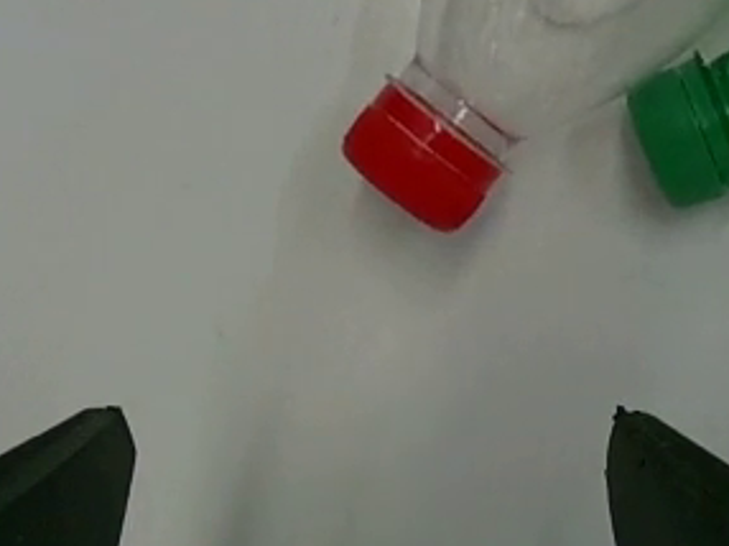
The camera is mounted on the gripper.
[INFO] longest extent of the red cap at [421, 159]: 3.1 cm.
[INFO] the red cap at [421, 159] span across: 2.0 cm.
